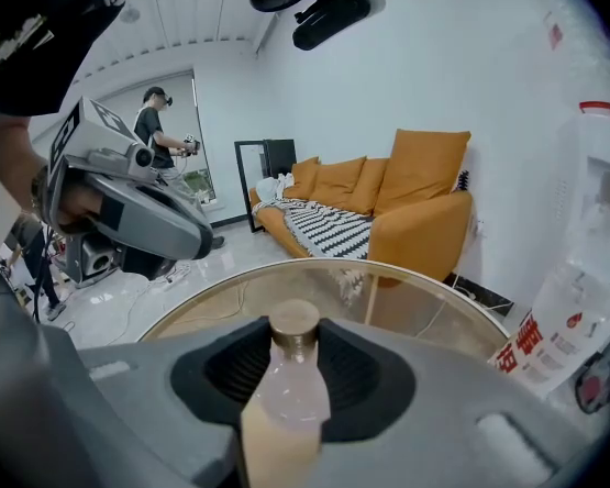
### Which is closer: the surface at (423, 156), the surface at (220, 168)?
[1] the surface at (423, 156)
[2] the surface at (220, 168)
1

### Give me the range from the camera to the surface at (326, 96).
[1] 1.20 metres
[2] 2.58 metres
1

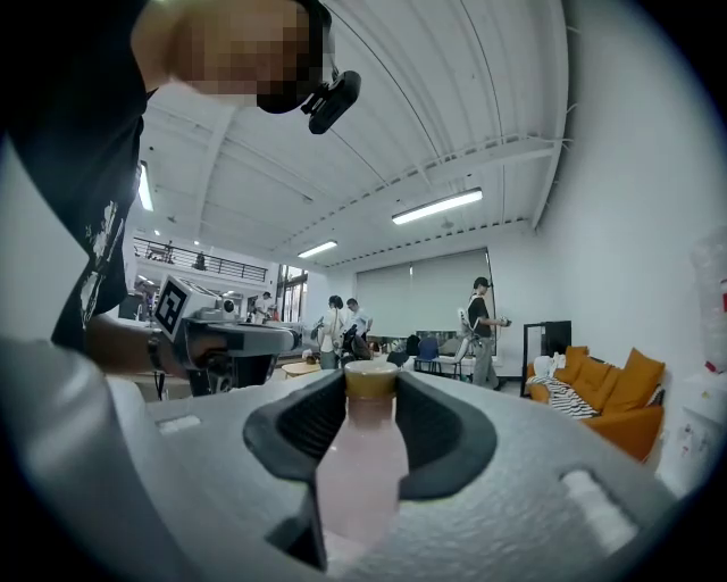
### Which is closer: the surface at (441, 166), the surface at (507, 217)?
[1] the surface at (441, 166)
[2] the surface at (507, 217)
1

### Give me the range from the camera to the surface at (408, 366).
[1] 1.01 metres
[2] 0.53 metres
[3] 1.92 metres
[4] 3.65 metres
4

